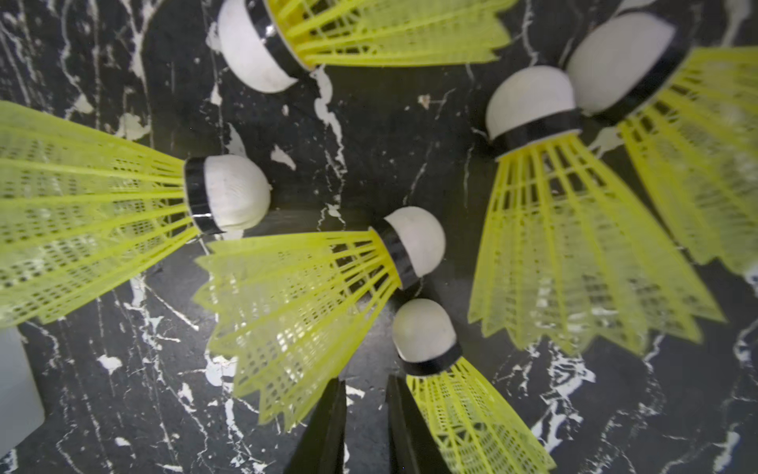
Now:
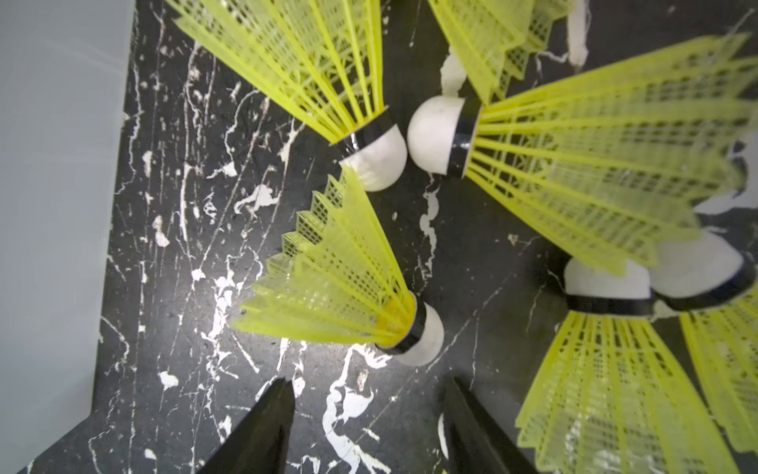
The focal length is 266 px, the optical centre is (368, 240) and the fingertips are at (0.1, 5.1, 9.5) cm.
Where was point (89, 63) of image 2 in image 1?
out of view
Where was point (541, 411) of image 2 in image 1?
[500, 287]
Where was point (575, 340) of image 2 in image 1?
[506, 190]
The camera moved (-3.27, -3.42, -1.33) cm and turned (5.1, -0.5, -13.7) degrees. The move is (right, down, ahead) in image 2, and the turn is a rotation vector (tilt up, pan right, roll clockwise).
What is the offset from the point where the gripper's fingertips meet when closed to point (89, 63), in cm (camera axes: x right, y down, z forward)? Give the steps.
In image 1: out of view, so can't triangulate
Estimated depth: about 10.2 cm
Right of the camera: about -10.7 cm
Down from the camera: about -6.4 cm
From the fingertips = (right, down, depth) - fingertips = (-10.7, -6.4, 10.2) - (0.1, 5.1, 9.5) = (-10.8, -11.5, 0.7) cm
Would the fingertips close on that exact spot? no
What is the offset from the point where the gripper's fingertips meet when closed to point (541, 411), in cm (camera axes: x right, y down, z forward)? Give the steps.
In image 1: (500, 287)
Lens distortion: small, but non-square pixels can throw off triangulation
Estimated depth: about 10.9 cm
Right of the camera: about 7.2 cm
Down from the camera: about 6.6 cm
From the fingertips = (right, down, depth) - fingertips = (7.2, 6.6, 10.9) - (0.1, 5.1, 9.5) = (7.1, 1.5, 1.4) cm
Would the fingertips close on that exact spot? no
